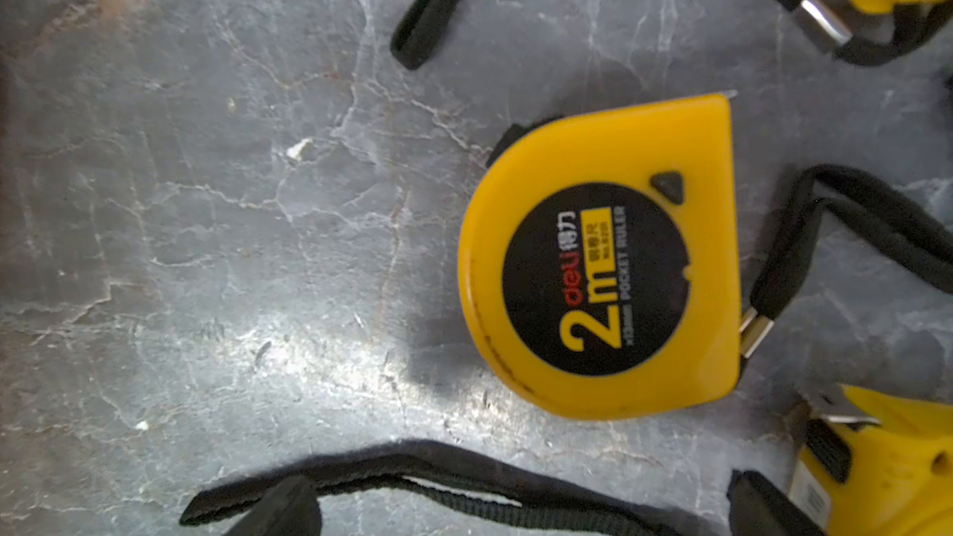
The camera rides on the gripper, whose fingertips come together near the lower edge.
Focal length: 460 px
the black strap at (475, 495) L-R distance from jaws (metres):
left: 0.013
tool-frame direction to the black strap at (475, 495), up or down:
down
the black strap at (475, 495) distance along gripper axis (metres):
0.025
